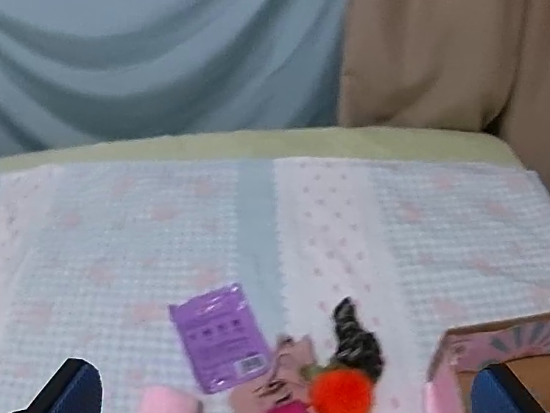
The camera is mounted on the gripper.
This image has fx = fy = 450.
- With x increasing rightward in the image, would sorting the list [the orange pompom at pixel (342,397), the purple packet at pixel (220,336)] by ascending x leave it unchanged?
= no
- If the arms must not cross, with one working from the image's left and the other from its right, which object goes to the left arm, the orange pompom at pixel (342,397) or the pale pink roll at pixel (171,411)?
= the pale pink roll
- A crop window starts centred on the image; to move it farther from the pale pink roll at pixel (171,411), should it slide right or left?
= right
